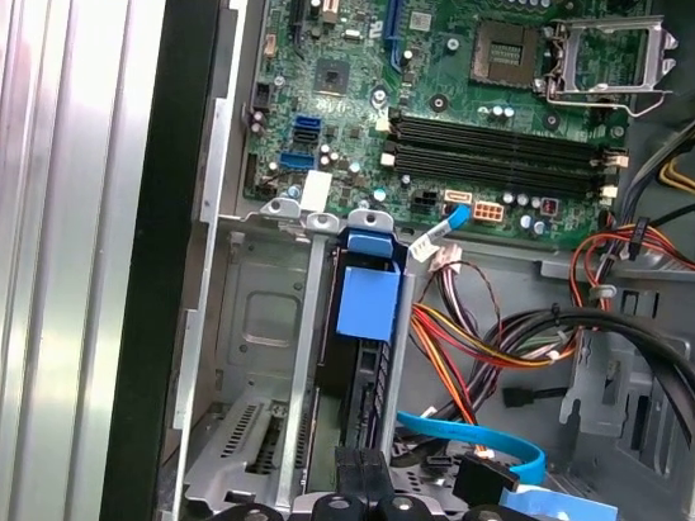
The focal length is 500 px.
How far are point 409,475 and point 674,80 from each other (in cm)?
28.9

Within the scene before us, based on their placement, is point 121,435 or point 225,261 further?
point 225,261

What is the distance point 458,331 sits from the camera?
0.279m

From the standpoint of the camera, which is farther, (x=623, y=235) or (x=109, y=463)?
(x=623, y=235)

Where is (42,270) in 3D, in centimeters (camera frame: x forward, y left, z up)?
(34.2, 21.5, -0.7)

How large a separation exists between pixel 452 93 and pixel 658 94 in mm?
125

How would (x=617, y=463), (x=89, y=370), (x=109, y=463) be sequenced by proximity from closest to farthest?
(x=109, y=463) < (x=617, y=463) < (x=89, y=370)

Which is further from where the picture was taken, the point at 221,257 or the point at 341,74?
the point at 341,74

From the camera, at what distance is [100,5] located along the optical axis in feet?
1.122

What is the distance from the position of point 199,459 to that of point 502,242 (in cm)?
23.7

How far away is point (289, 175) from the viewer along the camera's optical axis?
1.084ft

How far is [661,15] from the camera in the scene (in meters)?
0.317

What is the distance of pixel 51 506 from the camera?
0.344m

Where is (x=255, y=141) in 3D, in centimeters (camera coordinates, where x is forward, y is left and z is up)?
(33.1, 6.1, 7.9)

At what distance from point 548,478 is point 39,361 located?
351 millimetres

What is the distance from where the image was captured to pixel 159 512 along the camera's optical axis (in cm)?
17.9

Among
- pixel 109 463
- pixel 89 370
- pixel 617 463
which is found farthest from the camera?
pixel 89 370

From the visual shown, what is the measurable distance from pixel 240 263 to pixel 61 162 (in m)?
0.144

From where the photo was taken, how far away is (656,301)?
287mm

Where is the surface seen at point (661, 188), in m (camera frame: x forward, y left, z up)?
(0.353, -0.216, 0.050)

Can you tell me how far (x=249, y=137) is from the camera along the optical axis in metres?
0.331

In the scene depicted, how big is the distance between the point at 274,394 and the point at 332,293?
0.579ft

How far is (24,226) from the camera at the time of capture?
0.342 meters
